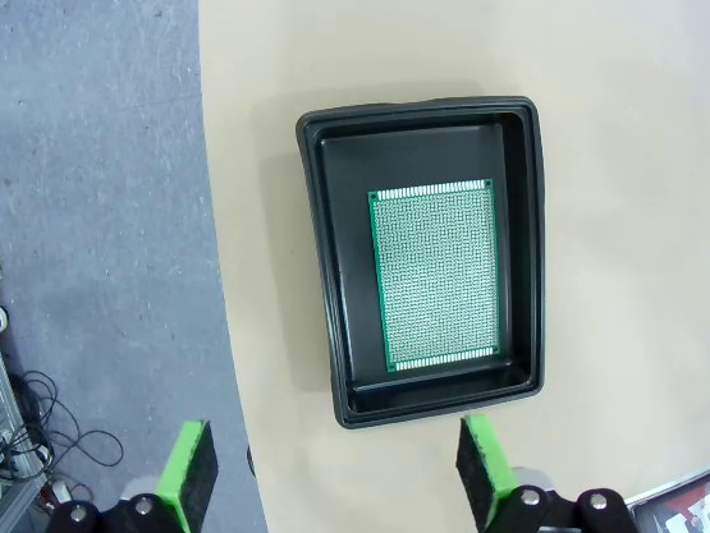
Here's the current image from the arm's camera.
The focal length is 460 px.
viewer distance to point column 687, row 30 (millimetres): 268
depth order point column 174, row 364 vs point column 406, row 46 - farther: point column 174, row 364
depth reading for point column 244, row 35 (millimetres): 249
